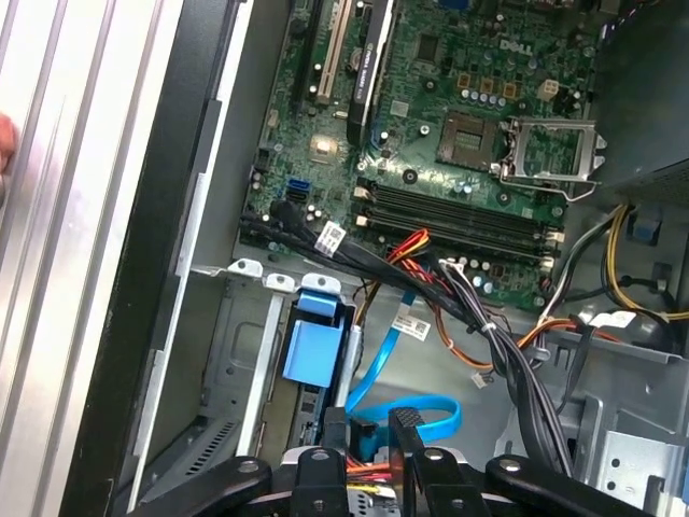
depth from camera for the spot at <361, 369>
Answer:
34.1cm.
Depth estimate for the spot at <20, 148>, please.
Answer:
It's roughly 35.2cm from the lens.
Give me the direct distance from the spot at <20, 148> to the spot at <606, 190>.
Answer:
Approximately 46.2cm.
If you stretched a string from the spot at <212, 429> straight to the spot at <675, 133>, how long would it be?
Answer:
I get 34.8cm.
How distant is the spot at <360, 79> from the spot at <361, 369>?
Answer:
Roughly 21.4cm.
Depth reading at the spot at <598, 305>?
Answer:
Its depth is about 33.7cm.
